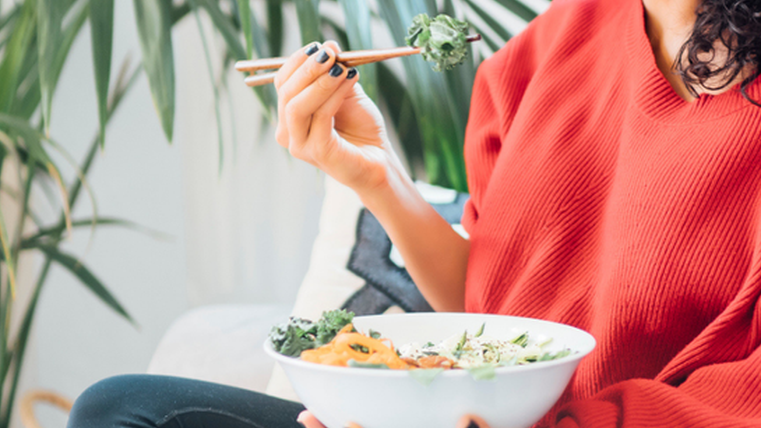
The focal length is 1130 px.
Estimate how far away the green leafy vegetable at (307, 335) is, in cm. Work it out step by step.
Endpoints: (274, 348), (353, 313)
Physical span ≈ 6.1 cm
Span in the image = √((353 - 274)² + (348 - 313)²) = 86 px
Depth = focal length × physical span / span in the image = 1130 × 6.1 / 86 = 80.2 cm
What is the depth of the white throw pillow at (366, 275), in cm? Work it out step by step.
Endpoints: (351, 189), (289, 399)
Physical span ≈ 26.6 cm
Span in the image = √((351 - 289)² + (399 - 189)²) = 219 px
Depth = focal length × physical span / span in the image = 1130 × 26.6 / 219 = 137.3 cm
